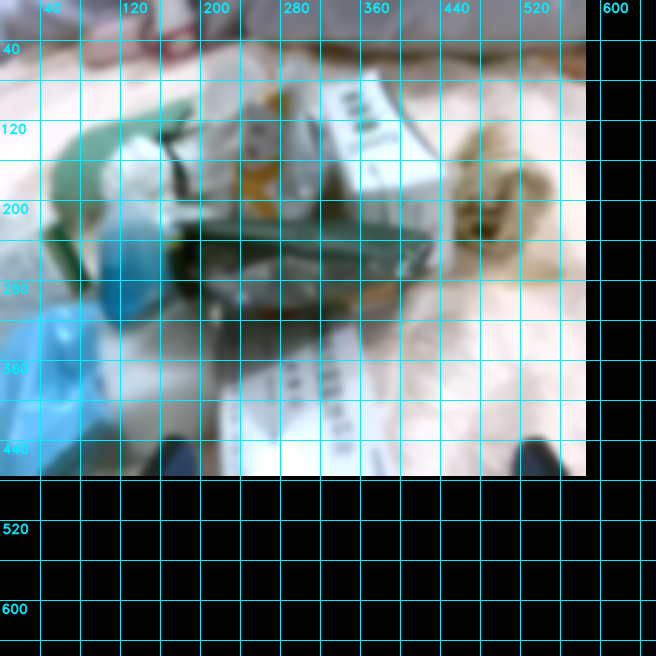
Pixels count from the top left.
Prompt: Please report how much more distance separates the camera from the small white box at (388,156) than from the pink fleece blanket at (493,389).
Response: Approx. 3.6 centimetres.

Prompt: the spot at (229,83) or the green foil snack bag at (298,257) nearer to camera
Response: The green foil snack bag at (298,257).

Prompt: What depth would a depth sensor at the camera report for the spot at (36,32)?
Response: Approx. 70.1 centimetres.

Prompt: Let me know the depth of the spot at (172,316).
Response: Approx. 14.9 centimetres.

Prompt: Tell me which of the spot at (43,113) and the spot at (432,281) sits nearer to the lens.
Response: The spot at (432,281).

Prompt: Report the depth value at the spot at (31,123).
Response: Approx. 47.4 centimetres.

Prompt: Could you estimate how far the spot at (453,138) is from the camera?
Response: Approx. 26.5 centimetres.

